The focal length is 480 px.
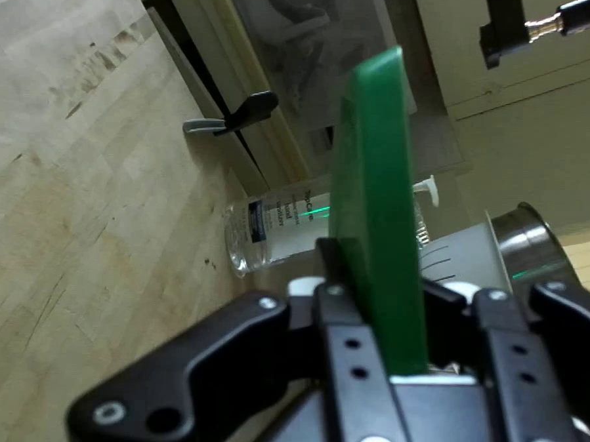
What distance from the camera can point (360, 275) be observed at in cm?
12.8

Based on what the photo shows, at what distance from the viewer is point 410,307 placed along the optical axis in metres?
0.115

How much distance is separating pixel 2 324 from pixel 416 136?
1.107 metres

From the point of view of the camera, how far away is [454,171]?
3.667ft

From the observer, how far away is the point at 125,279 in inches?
16.25

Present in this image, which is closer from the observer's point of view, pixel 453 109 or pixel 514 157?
pixel 514 157

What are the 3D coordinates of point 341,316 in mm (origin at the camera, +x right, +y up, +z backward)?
(11, -23, -117)

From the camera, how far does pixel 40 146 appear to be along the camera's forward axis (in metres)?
0.357

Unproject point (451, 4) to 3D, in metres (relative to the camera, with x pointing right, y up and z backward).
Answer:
(0.349, 0.486, -1.112)

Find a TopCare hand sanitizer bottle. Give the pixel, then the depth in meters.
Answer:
[283, 226], 0.597 meters

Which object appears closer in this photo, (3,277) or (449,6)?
(3,277)

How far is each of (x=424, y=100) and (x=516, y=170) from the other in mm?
333

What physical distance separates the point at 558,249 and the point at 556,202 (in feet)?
0.993

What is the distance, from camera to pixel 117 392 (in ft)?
0.286

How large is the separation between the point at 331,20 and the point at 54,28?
0.648 m

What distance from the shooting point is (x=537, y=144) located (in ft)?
3.527

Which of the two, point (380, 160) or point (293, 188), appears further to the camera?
point (293, 188)

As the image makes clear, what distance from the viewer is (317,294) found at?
12.8 centimetres
